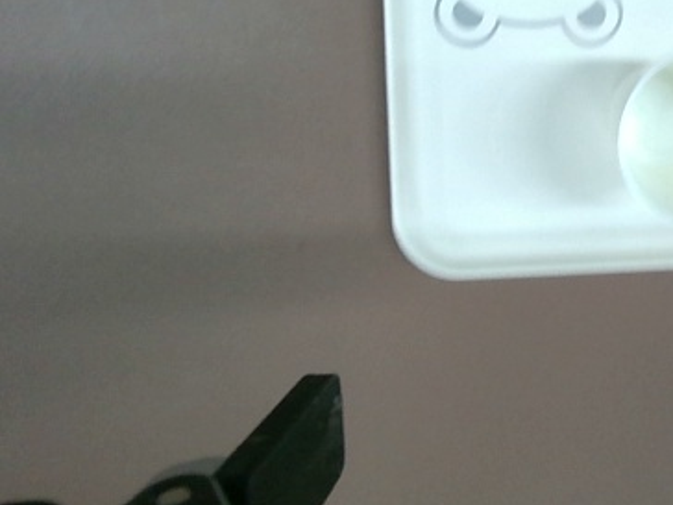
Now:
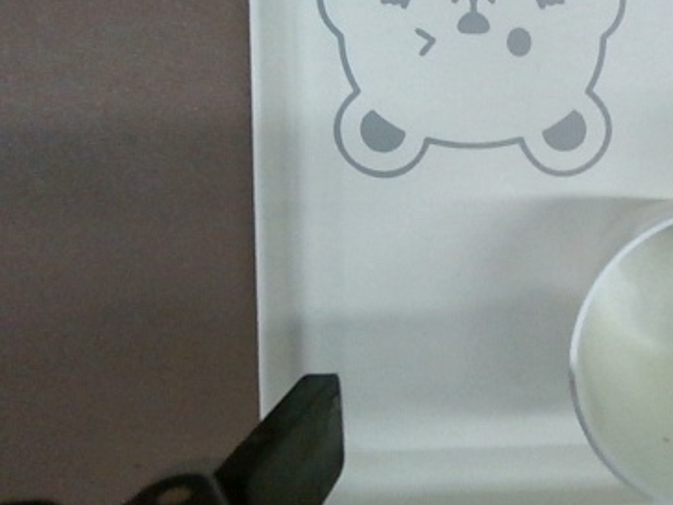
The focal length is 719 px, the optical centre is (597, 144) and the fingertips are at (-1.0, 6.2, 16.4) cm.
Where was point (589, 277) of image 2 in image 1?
[607, 115]
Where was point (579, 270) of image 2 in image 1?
[601, 111]
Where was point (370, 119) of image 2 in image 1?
[459, 5]
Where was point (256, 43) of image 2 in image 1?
out of view
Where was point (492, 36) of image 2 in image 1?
out of view
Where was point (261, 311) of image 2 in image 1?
[393, 136]
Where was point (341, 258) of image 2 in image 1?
[441, 101]
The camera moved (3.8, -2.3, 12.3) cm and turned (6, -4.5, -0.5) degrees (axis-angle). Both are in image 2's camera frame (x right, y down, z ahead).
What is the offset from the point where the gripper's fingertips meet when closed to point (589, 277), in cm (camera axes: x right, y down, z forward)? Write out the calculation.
In image 1: (607, 115)
Lens distortion: small
Without the rotation = (607, 115) rotated by (-6, 4.5, 0.5) degrees = (664, 191)
Disparity in y = 191 - 277 = -86 px
Pixels from centre = 191 - 144 = 47 px
Depth = (focal length * move down - pixels from centre * move ahead) / disparity = (719 * (-2.3) - 47 * 12.3) / (-86) = (-1653.7 - 578.1) / (-86) = -2231.8 / (-86) = 26.0 cm
Right of the camera = (x - centre x) * depth / focal length = (589 - 597) * 26.0 / 719 = -0.3 cm
Down from the camera = (y - centre y) * depth / focal length = (277 - 144) * 26.0 / 719 = 4.8 cm
Offset = (right, down, depth) - fingertips = (-0.3, 4.8, 26.0) - (-1.0, 6.2, 16.4) = (0.7, -1.4, 9.6) cm
Between the fingers? no
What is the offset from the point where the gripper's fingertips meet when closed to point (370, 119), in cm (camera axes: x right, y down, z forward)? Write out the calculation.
In image 1: (459, 5)
Lens distortion: small
Without the rotation = (459, 5) rotated by (-6, 4.5, 0.5) degrees = (519, 82)
Disparity in x = 519 - 370 = 149 px
Pixels from centre = 519 - 597 = -78 px
Depth = (focal length * move right - pixels from centre * move ahead) / disparity = (719 * 3.8 - (-78) * 12.3) / 149 = (2732.2 - (-959.4)) / 149 = 3691.6 / 149 = 24.8 cm
Right of the camera = (x - centre x) * depth / focal length = (370 - 597) * 24.8 / 719 = -7.8 cm
Down from the camera = (y - centre y) * depth / focal length = (119 - 144) * 24.8 / 719 = -0.9 cm
Offset = (right, down, depth) - fingertips = (-7.8, -0.9, 24.8) - (-1.0, 6.2, 16.4) = (-6.8, -7.1, 8.4) cm
Between the fingers? no
